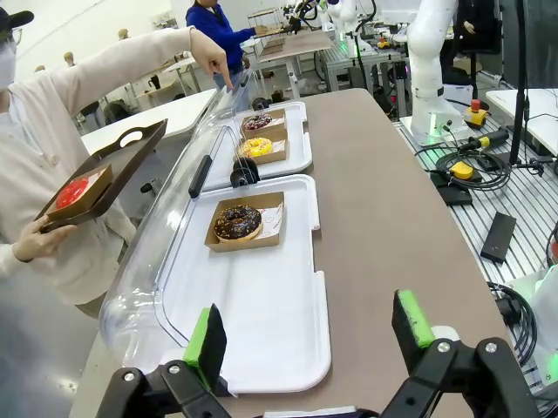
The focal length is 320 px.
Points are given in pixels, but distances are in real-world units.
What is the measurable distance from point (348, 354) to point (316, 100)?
927 millimetres

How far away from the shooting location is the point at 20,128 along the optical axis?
48.1cm

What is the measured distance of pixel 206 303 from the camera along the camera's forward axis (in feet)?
1.610

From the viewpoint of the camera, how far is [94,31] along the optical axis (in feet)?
11.606

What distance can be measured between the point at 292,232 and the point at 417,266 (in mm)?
227

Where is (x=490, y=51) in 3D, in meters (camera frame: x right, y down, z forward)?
(2.008, -1.536, 2.229)

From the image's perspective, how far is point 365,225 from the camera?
1.807ft

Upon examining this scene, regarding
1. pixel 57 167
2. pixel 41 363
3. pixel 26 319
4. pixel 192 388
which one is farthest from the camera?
pixel 26 319

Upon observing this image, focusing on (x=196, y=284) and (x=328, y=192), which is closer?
(x=196, y=284)

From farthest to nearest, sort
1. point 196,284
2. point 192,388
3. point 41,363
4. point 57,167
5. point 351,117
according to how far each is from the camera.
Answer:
1. point 41,363
2. point 351,117
3. point 57,167
4. point 196,284
5. point 192,388

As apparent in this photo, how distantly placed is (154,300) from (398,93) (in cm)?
261.7

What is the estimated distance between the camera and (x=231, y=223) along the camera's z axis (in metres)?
0.587

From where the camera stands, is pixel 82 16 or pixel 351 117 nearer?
pixel 351 117

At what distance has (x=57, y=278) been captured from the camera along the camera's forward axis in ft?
1.984

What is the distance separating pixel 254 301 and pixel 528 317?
1.594 ft

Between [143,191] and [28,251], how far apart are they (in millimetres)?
1336

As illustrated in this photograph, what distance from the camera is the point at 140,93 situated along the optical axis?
4.132 m

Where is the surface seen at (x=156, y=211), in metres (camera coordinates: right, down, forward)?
(-0.167, -0.004, 0.410)

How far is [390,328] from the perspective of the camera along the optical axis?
0.387m

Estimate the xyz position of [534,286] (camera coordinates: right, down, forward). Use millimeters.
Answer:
(505, 145, 467)

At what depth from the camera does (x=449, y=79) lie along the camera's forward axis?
2.082 m

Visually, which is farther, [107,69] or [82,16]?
[82,16]

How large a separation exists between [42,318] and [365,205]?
240.2cm
